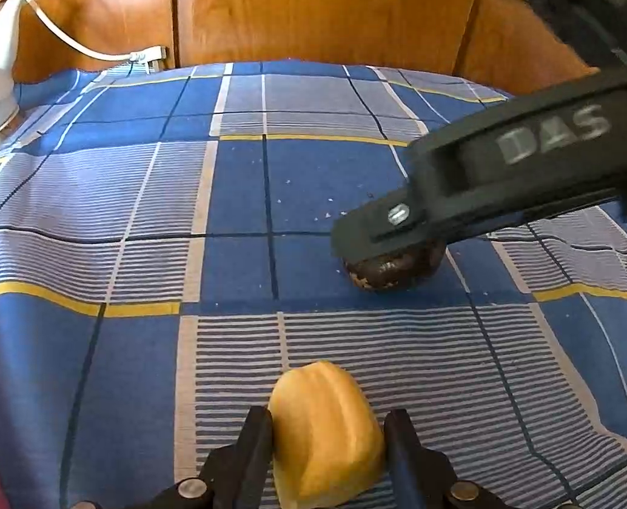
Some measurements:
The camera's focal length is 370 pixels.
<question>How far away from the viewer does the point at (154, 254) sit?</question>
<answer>173 millimeters.</answer>
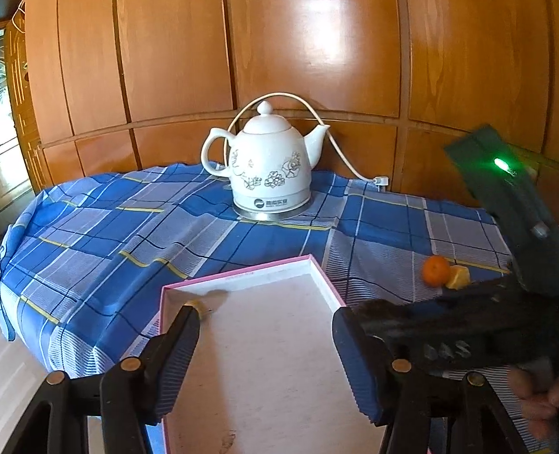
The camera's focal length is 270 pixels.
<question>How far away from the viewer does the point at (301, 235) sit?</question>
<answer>426 millimeters.</answer>
